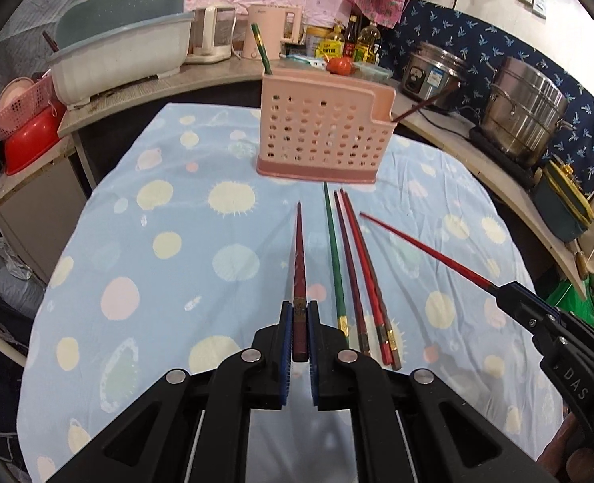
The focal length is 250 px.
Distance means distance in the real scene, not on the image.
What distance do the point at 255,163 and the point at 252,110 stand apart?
18.5cm

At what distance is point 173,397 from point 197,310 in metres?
0.165

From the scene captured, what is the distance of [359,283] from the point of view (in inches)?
9.80

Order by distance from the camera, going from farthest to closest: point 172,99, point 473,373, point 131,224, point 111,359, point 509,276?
point 172,99 > point 509,276 > point 131,224 > point 473,373 > point 111,359

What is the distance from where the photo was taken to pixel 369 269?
0.257 metres

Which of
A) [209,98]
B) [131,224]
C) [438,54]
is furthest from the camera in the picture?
[438,54]

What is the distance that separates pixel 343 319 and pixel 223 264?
0.129 metres

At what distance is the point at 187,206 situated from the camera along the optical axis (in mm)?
280

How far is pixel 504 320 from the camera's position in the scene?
0.233 metres

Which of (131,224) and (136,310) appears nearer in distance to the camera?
(136,310)

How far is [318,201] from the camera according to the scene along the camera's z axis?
31.9 centimetres

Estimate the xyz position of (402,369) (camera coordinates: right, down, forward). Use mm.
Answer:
(99, 120, 193)

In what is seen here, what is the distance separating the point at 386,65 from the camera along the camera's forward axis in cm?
104.1

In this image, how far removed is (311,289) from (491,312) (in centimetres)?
24.9

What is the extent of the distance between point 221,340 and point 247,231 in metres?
0.125

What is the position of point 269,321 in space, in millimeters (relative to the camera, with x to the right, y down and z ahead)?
(-24, 71, 210)

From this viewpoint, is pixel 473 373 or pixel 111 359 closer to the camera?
pixel 111 359

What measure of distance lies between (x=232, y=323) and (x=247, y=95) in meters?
0.638

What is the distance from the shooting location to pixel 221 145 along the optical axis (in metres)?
0.376

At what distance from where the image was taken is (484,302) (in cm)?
24.9

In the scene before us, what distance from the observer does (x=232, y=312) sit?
0.686ft

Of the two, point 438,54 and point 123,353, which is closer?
point 123,353

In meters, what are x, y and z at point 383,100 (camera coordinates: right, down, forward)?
(0.126, -0.209, 0.305)
